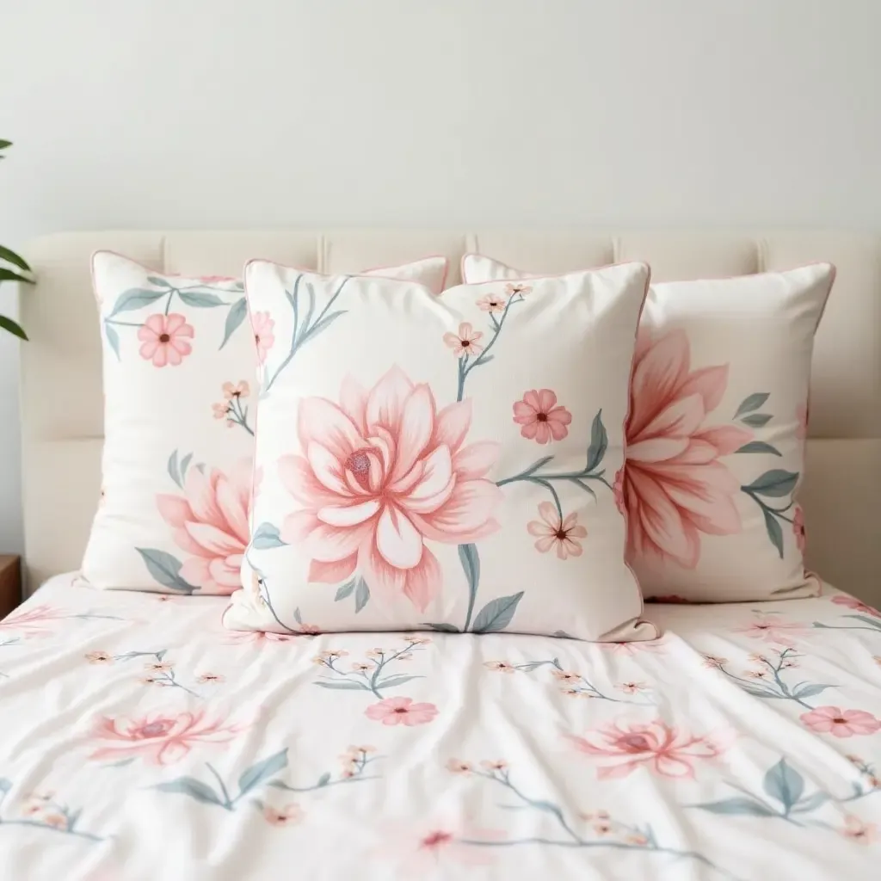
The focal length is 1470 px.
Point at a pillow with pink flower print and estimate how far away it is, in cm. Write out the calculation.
Position in the image: (443, 458)
Edges: (256, 493), (623, 423)
Span in the image = sqrt((623 - 256)^2 + (493 - 423)^2) = 374 px
Physical span ≈ 46.0 cm
Depth = focal length * physical span / span in the image = 1470 * 46.0 / 374 = 180.8 cm
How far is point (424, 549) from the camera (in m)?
1.779
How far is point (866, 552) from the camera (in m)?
2.266
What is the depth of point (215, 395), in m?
2.006
